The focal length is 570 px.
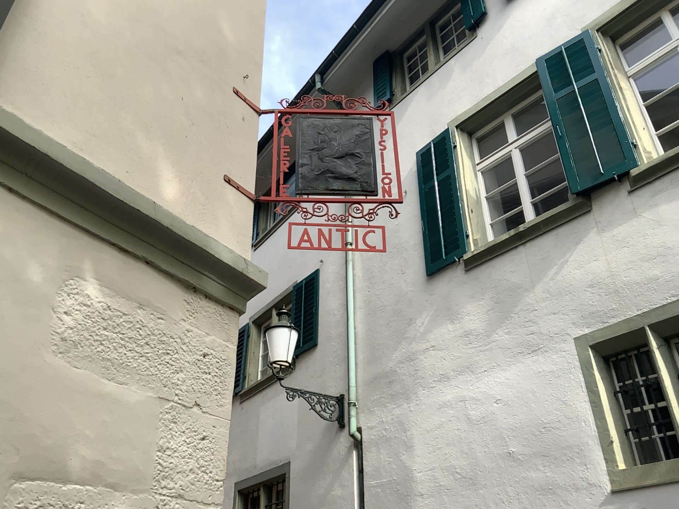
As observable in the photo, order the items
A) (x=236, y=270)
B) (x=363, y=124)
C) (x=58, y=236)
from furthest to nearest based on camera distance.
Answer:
(x=363, y=124) > (x=236, y=270) > (x=58, y=236)

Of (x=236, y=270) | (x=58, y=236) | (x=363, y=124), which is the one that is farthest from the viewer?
(x=363, y=124)

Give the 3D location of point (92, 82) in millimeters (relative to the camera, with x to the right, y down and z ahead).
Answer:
(-875, -627, 2057)

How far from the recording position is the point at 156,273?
6.62ft

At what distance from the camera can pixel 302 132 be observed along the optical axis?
2.89 m

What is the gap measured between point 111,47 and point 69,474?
1.55 metres

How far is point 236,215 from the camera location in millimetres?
2518

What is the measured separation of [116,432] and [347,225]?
1334 mm

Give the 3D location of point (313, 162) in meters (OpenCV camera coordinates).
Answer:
(-0.10, -0.46, 2.78)

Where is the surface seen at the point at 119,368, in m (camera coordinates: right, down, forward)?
(-0.67, 0.36, 1.77)

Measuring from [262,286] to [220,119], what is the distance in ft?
2.78

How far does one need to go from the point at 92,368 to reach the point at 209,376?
1.60 feet

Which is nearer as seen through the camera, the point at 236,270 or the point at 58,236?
the point at 58,236

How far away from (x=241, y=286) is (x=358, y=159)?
2.96ft

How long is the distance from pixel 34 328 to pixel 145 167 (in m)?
0.79

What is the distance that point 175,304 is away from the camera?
2051 millimetres

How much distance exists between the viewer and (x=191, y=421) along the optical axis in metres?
1.95

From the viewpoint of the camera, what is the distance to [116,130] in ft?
6.85

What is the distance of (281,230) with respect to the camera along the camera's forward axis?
2.58 meters

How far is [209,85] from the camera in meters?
2.68

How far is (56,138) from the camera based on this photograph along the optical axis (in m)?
1.85

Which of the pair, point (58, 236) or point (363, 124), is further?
point (363, 124)
